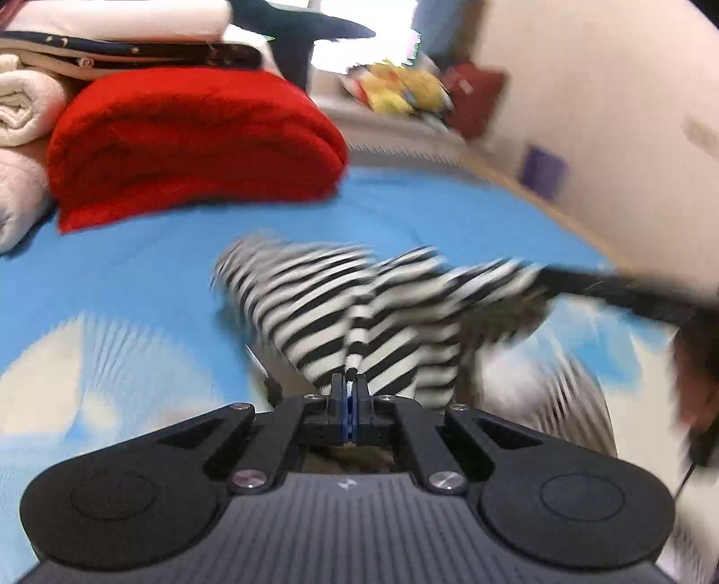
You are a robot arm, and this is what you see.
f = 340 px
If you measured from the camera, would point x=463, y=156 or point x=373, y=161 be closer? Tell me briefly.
Point x=463, y=156 and point x=373, y=161 differ in depth, and the closer of them is point x=373, y=161.
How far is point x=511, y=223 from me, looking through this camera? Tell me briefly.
Point x=511, y=223 is at a depth of 78.3 cm.
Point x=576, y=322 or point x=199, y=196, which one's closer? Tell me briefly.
From the camera's viewpoint, the closer of point x=199, y=196 and point x=576, y=322 is point x=576, y=322.
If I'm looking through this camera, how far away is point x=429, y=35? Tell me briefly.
Seen from the camera, point x=429, y=35 lies at a depth of 142.0 cm.
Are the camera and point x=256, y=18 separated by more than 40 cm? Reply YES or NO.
YES.
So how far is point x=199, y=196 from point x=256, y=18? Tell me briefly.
Going straight from point x=199, y=196 to point x=256, y=18 covers 43.1 cm.
